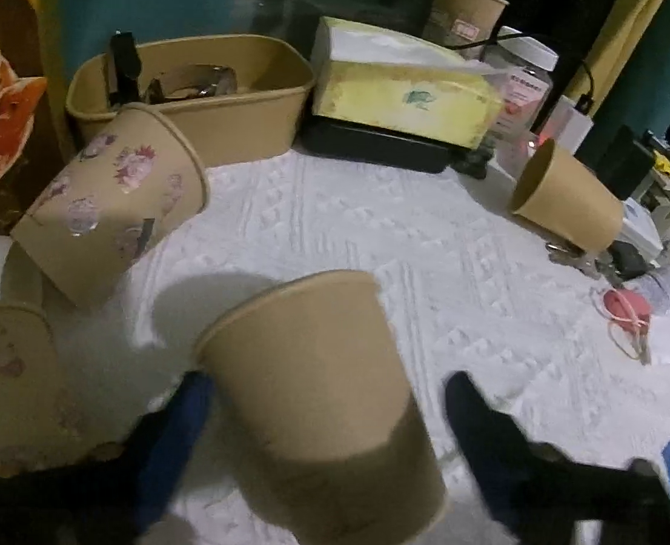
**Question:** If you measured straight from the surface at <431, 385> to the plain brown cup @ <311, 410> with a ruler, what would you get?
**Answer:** 0.099 m

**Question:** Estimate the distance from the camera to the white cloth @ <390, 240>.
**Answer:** 0.224 m

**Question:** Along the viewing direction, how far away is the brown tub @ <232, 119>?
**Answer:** 0.205 m

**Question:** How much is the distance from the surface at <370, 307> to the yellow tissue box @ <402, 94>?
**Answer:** 0.167 m

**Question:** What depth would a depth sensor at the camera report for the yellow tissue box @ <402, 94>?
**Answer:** 0.215 m

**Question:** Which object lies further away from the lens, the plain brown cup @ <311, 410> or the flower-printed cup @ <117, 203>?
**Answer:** The flower-printed cup

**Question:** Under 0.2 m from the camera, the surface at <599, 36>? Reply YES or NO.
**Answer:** NO

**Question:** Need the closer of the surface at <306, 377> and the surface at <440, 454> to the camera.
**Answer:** The surface at <306, 377>

